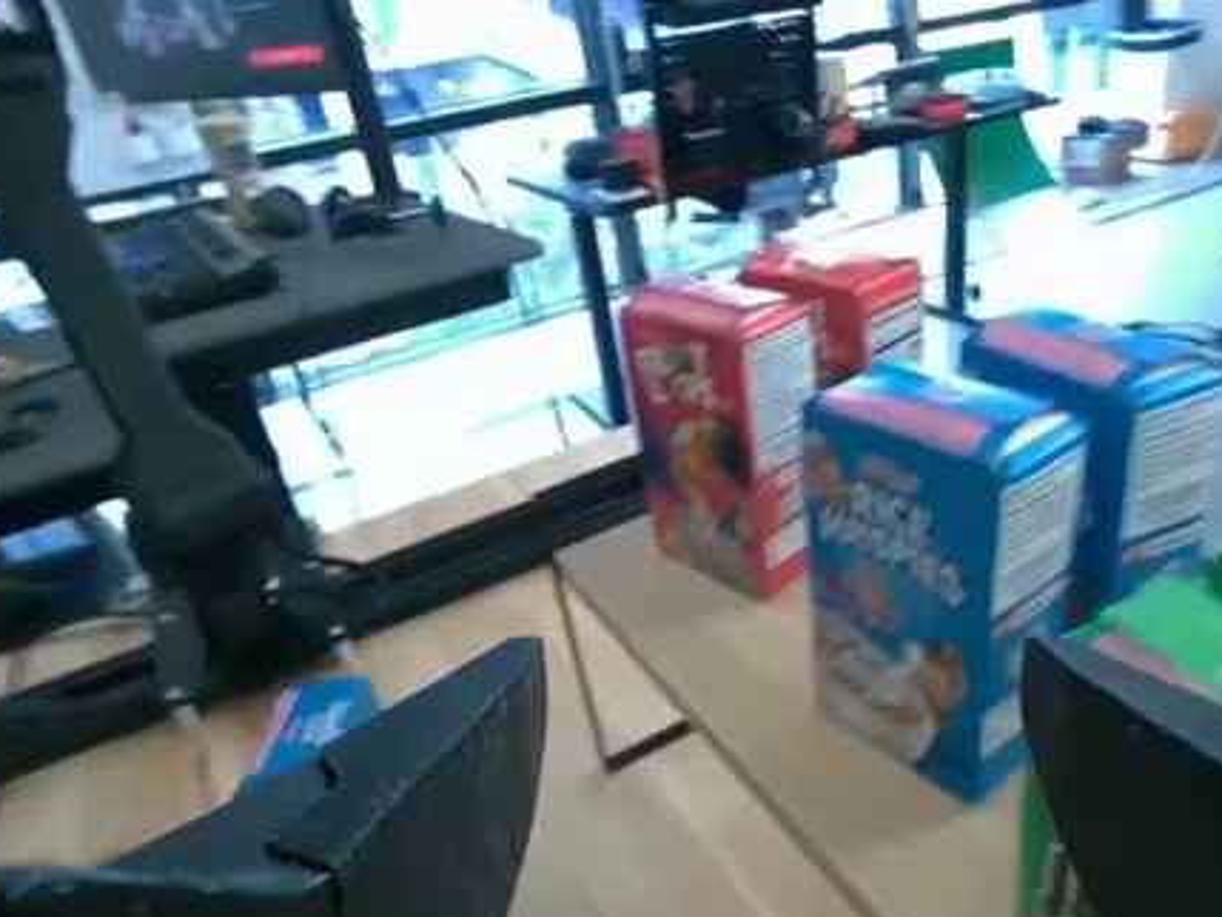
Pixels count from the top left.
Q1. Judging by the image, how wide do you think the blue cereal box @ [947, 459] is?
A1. The breadth of the blue cereal box @ [947, 459] is about 3 in.

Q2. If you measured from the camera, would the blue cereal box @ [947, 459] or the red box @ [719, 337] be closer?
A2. Between the blue cereal box @ [947, 459] and the red box @ [719, 337], the one closer to the camera is the blue cereal box.

